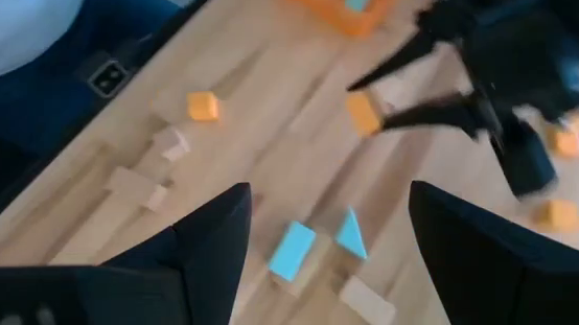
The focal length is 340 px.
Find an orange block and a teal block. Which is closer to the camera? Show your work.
Orange block: pixel (203, 100), depth: about 44.3 cm
Teal block: pixel (298, 240), depth: about 38.8 cm
Comparison: 38.8 < 44.3
Answer: teal block
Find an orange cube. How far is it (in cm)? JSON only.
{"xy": [558, 218], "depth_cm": 40.0}
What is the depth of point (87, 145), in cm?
45.0
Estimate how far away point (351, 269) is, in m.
0.41
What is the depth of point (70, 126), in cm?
45.8
